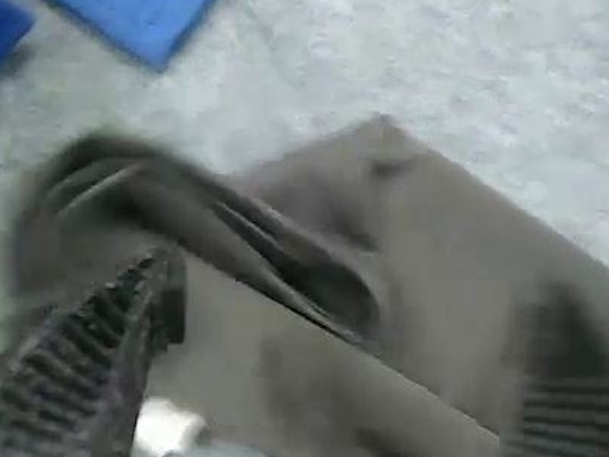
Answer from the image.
camera distance: the spot at [605, 192] less than the spot at [395, 423]?
(A) Yes (B) No
-> (B)
For this image, determine the depth of the spot at [542, 111].
(A) 0.853 metres (B) 0.559 metres (C) 0.366 metres (D) 0.240 metres
-> (D)
What distance separates the spot at [398, 212] from the camera?
(A) 0.422 metres (B) 0.222 metres
-> (B)
